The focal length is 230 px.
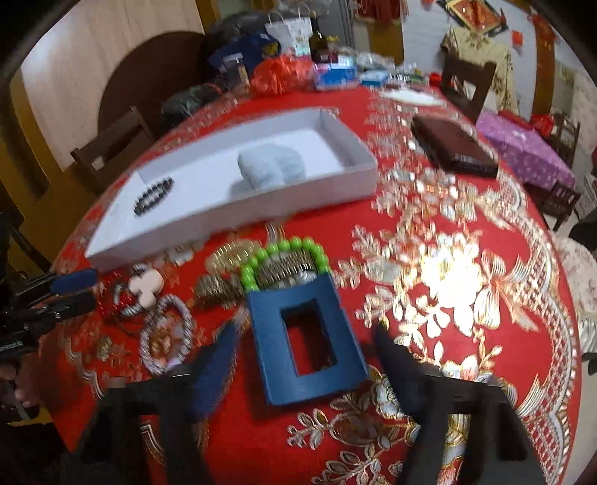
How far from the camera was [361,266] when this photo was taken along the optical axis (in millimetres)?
159

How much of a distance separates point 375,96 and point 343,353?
591 mm

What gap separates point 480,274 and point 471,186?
0.406ft

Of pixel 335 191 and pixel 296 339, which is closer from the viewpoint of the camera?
pixel 296 339

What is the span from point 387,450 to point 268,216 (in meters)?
0.20

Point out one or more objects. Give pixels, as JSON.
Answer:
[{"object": "green bead bracelet", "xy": [283, 245]}]

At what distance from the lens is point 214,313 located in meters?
0.16

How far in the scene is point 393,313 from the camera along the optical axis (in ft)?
0.44

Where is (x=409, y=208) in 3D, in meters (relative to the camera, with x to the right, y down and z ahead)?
(0.098, -0.050, 0.185)

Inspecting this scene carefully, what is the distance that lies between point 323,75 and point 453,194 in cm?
55.5

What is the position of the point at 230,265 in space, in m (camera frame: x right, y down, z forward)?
(-0.050, 0.000, 0.161)

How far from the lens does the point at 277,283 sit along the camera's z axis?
0.497 ft

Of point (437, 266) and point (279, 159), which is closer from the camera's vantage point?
point (437, 266)

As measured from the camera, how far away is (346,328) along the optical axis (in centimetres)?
10.7

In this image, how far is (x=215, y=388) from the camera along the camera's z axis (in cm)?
7.7

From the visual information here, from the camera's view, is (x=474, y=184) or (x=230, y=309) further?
(x=474, y=184)

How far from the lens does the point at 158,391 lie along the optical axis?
5.9 centimetres

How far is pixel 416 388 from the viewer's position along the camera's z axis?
64 millimetres
